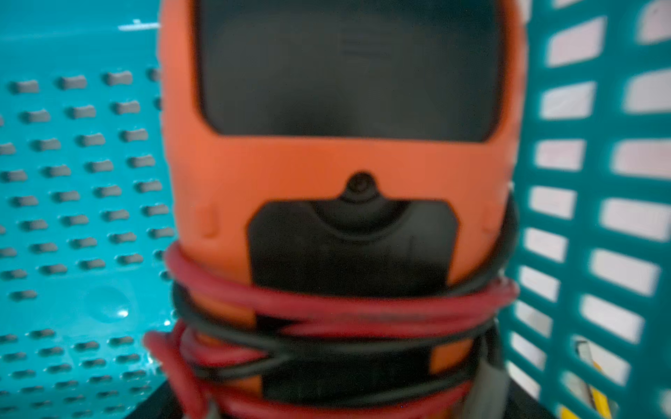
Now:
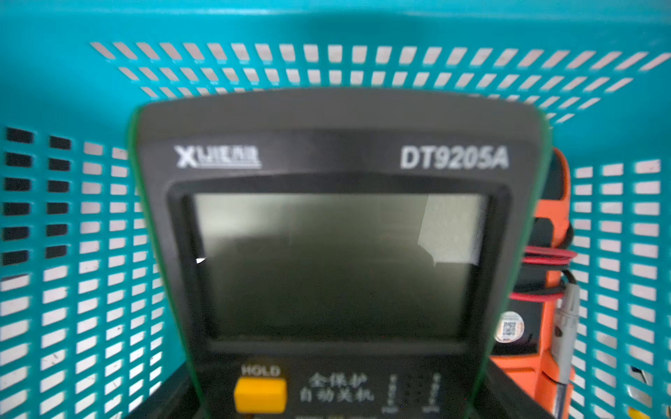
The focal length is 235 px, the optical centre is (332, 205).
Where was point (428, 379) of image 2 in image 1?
moved
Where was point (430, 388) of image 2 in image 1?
moved
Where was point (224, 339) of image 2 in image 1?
moved
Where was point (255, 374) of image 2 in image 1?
out of view
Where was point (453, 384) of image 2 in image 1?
moved
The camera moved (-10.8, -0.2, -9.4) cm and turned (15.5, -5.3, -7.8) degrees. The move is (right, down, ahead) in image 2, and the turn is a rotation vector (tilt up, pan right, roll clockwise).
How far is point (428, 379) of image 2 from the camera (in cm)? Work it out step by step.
Same point in image 1: it moved, so can't triangulate
Estimated depth ≈ 6.2 cm
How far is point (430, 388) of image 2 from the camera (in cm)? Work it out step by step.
Same point in image 1: it moved, so can't triangulate
Estimated depth ≈ 6.3 cm
